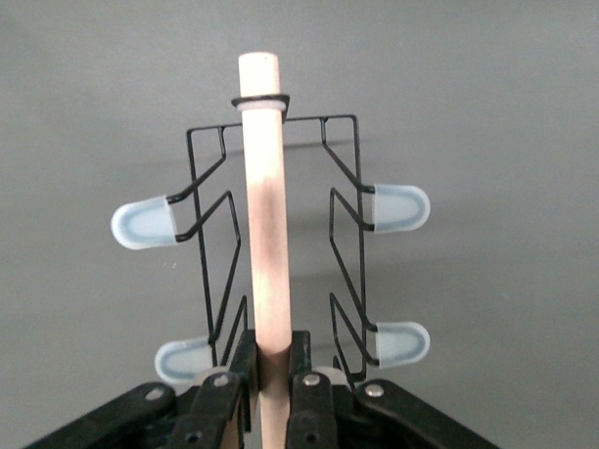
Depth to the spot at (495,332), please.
The spot at (495,332) sits about 45.9 cm away.
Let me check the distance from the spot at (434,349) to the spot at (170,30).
Approximately 45.9 cm.
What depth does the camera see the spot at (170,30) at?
It's roughly 37.1 cm from the lens.
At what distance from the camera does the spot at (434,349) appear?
The spot at (434,349) sits about 46.1 cm away.
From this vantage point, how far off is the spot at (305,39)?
I'd estimate 37.8 cm.
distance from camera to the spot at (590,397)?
Somewhere near 48.6 cm.
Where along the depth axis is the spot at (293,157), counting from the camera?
Depth: 40.3 cm.
